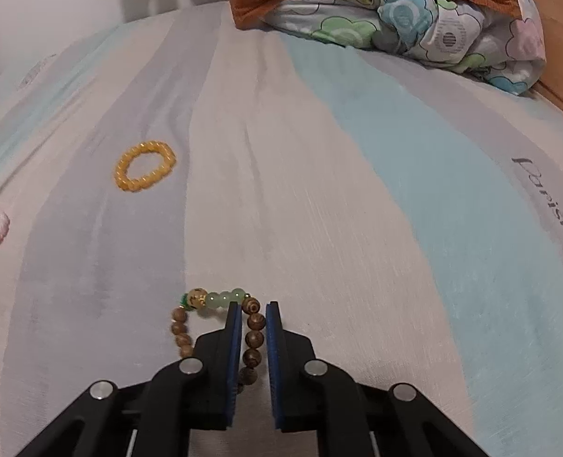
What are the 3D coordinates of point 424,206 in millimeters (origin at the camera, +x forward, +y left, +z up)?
(200, -109, 18)

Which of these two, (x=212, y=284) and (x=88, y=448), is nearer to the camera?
(x=88, y=448)

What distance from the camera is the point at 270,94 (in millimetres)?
331

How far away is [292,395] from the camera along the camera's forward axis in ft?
0.224

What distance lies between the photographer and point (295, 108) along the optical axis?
11.88 inches

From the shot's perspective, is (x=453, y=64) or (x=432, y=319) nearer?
(x=432, y=319)

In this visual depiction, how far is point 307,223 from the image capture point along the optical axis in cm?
19.0

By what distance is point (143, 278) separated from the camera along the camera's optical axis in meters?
0.163

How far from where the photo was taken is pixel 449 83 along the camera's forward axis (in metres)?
0.410

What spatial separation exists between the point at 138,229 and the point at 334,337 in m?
0.148

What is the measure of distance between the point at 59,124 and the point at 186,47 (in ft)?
1.114

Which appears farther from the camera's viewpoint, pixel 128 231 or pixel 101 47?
pixel 101 47

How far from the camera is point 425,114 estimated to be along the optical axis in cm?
30.7

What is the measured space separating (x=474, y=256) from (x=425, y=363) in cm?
8.9

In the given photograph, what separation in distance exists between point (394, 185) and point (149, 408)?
21.6 centimetres

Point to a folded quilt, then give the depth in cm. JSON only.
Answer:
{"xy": [426, 26], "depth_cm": 39.8}

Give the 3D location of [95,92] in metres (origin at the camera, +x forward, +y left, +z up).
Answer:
(0.397, 0.327, 0.253)

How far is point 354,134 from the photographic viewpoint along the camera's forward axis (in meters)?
0.266
